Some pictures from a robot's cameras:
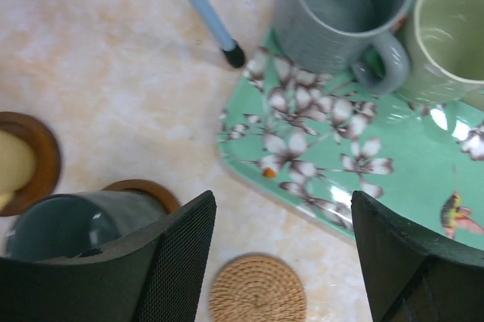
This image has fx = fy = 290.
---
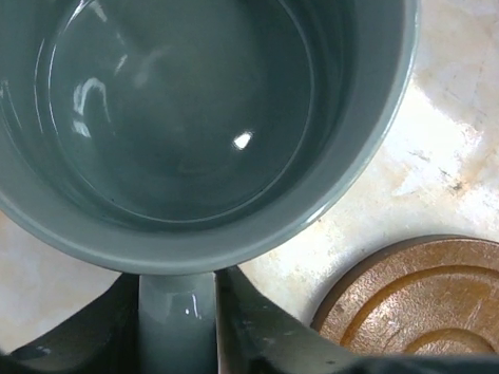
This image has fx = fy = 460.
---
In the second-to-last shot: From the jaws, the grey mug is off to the right as seen in the photo.
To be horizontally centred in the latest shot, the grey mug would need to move right.
